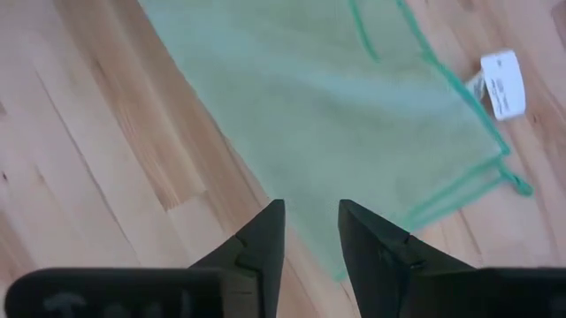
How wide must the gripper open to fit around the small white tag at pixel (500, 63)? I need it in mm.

Roughly 27mm.

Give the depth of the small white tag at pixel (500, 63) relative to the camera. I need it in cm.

Roughly 22.5cm.

